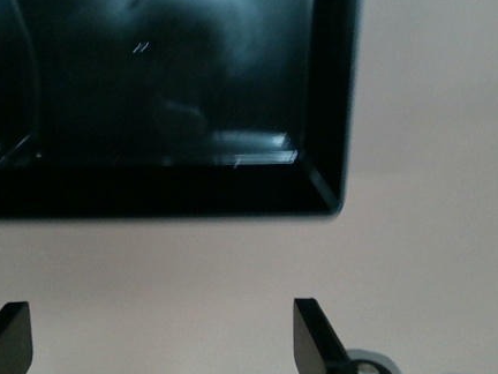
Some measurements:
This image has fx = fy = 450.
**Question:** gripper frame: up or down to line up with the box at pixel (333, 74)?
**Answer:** up

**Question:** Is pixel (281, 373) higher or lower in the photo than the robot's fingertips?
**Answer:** lower

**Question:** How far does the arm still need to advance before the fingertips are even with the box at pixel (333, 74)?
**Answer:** 8.1 in

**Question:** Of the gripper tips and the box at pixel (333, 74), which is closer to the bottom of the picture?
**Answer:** the gripper tips

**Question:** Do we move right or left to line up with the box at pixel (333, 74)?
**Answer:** right

